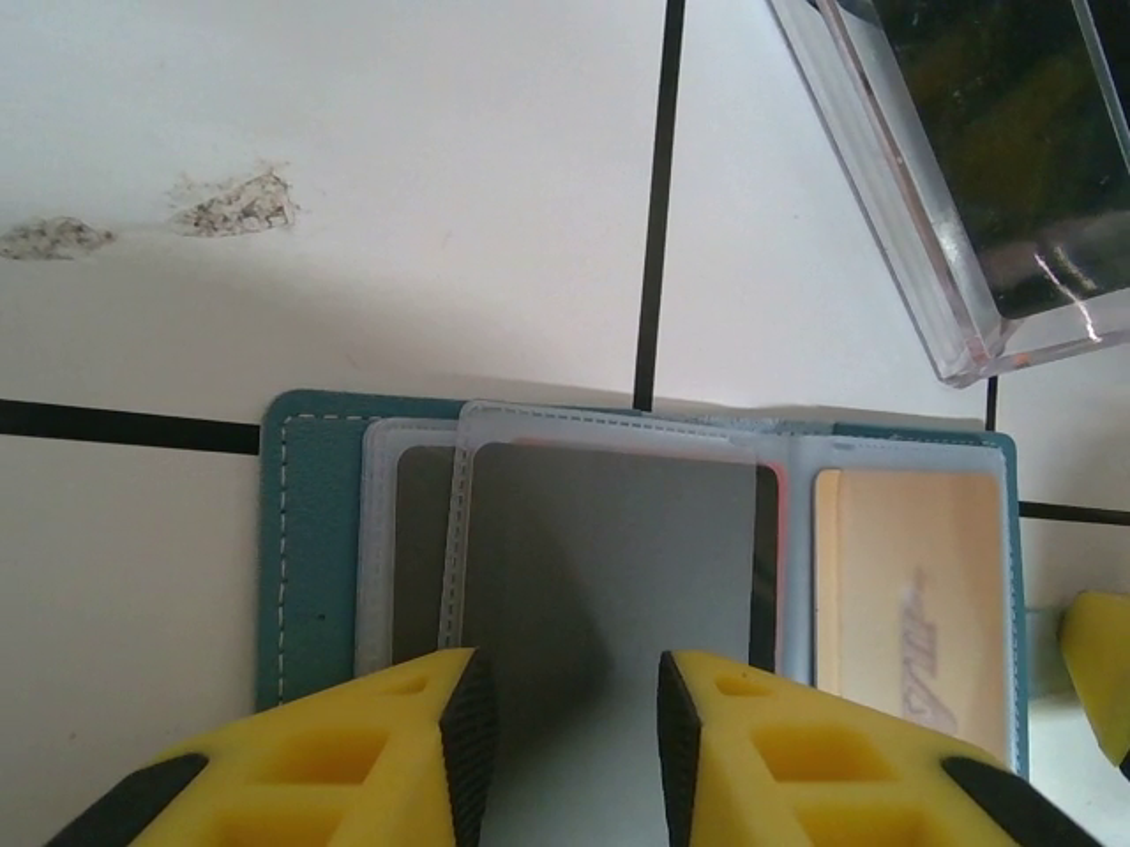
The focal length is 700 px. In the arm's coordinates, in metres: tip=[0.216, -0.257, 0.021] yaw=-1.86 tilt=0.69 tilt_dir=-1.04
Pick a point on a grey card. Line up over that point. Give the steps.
Grey card: pixel (618, 583)
Spot straight below the gripper: (544, 665)
Error right in the picture ≈ 0.011 m
Error up in the picture ≈ 0.011 m
Picture right, in the arm's axes = (cos(yaw), sin(yaw)) = (cos(-1.86), sin(-1.86)) = (-0.285, -0.958)
Picture up, in the arm's axes = (-sin(yaw), cos(yaw)) = (0.958, -0.285)
Move = error right × picture right + error up × picture up = 0.011 × (-0.285, -0.958) + 0.011 × (0.958, -0.285) = (0.007, -0.014) m
Goal = tip + move = (0.216, -0.257) + (0.007, -0.014) = (0.223, -0.271) m
Length of the move = √(0.007² + (-0.014)²) = 0.016 m
Lined up before the move (within 0.02 m)? 0.016 < 0.02, so yes
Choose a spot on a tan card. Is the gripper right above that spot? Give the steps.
Tan card: pixel (910, 600)
Spot straight below the gripper: (544, 665)
Error right in the picture ≈ 0.076 m
Error up in the picture ≈ 0.002 m
Picture right, in the arm's axes = (cos(yaw), sin(yaw)) = (cos(-1.86), sin(-1.86)) = (-0.285, -0.958)
Picture up, in the arm's axes = (-sin(yaw), cos(yaw)) = (0.958, -0.285)
Move = error right × picture right + error up × picture up = 0.076 × (-0.285, -0.958) + 0.002 × (0.958, -0.285) = (-0.020, -0.073) m
Goal = tip + move = (0.216, -0.257) + (-0.020, -0.073) = (0.196, -0.330) m
Length of the move = √((-0.020)² + (-0.073)²) = 0.076 m
Lined up (within 0.02 m)? 0.076 ≥ 0.02, so no
